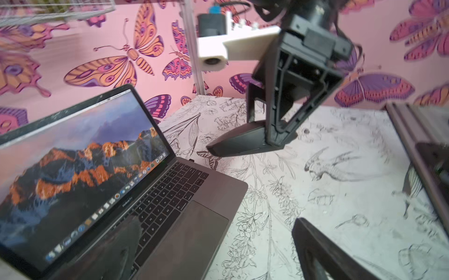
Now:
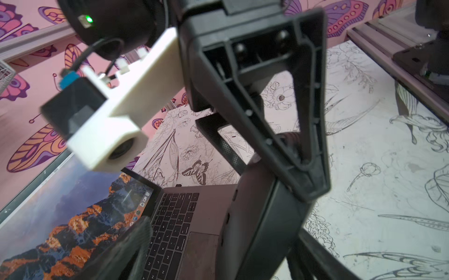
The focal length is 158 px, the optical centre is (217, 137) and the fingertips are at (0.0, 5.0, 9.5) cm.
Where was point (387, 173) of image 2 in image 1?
[373, 229]
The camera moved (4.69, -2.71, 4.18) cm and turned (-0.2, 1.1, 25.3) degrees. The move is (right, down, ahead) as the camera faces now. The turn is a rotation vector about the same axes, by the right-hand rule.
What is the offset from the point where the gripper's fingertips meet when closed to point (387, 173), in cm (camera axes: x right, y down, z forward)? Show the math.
In image 1: (373, 229)
Lens distortion: small, but non-square pixels can throw off triangulation
Depth by eye ≈ 21.1 cm
Right of the camera ≈ 22.8 cm
Down from the camera ≈ 4.5 cm
From the fingertips = (right, down, depth) - fingertips = (22.8, 4.5, 21.1) - (0.0, 5.0, 9.5) = (22.8, -0.5, 11.6) cm
If I closed now, would that point be between the fingertips? no
